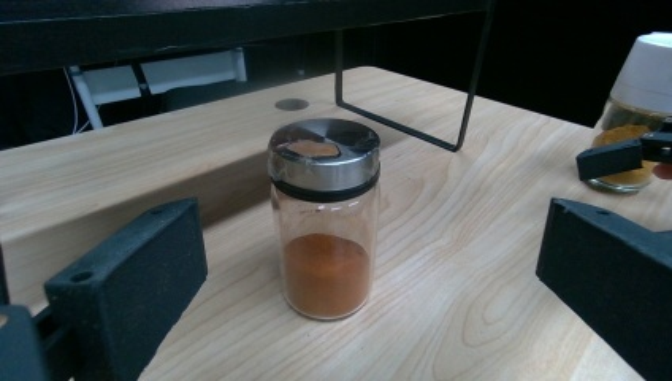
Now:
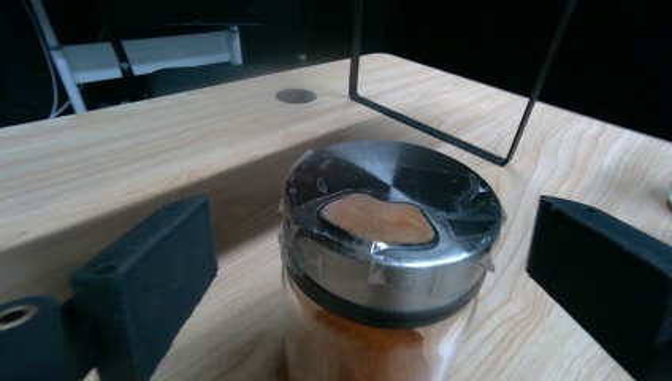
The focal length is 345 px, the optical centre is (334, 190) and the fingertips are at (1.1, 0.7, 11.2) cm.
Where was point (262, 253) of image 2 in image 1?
[263, 213]
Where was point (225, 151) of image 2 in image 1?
[236, 147]
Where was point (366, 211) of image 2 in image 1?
[308, 146]
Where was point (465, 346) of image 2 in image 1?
[403, 263]
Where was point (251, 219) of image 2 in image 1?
[255, 193]
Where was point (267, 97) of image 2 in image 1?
[268, 106]
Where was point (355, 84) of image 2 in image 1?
[341, 93]
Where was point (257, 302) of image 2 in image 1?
[260, 241]
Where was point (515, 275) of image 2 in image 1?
[448, 223]
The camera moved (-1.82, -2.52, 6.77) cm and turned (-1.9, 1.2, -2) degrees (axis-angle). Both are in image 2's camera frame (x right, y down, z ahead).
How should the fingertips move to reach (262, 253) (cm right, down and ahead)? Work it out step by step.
Same point in image 1: (263, 213)
Lens distortion: small
Without the rotation = (263, 213) rotated by (1.9, -1.2, 2) degrees = (255, 199)
Disparity in y = 199 - 253 = -54 px
Pixels from centre = 199 - 190 = 9 px
Depth = (focal length * move down - pixels from centre * move ahead) / disparity = (345 * (-2.52) - 9 * 6.77) / (-54) = (-869.4 - 60.93) / (-54) = -930.33 / (-54) = 17.2 cm
Right of the camera = (x - centre x) * depth / focal length = (262 - 334) * 17.2 / 345 = -3.6 cm
Down from the camera = (y - centre y) * depth / focal length = (253 - 190) * 17.2 / 345 = 3.1 cm
Offset = (right, down, depth) - fingertips = (-3.6, 3.1, 17.2) - (1.1, 0.7, 11.2) = (-4.7, 2.4, 6.0) cm
Between the fingers? no
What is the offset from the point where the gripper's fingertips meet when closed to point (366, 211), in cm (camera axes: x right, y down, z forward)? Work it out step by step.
Same point in image 1: (308, 146)
Lens distortion: small
Without the rotation = (308, 146) rotated by (1.9, -1.2, 2) degrees = (302, 133)
Disparity in y = 133 - 211 = -78 px
Pixels from centre = 133 - 190 = -57 px
Depth = (focal length * move down - pixels from centre * move ahead) / disparity = (345 * (-2.52) - (-57) * 6.77) / (-78) = (-869.4 - (-385.89)) / (-78) = -483.51 / (-78) = 6.2 cm
Right of the camera = (x - centre x) * depth / focal length = (366 - 334) * 6.2 / 345 = 0.6 cm
Down from the camera = (y - centre y) * depth / focal length = (211 - 190) * 6.2 / 345 = 0.4 cm
Offset = (right, down, depth) - fingertips = (0.6, 0.4, 6.2) - (1.1, 0.7, 11.2) = (-0.5, -0.3, -5.0) cm
Between the fingers? no
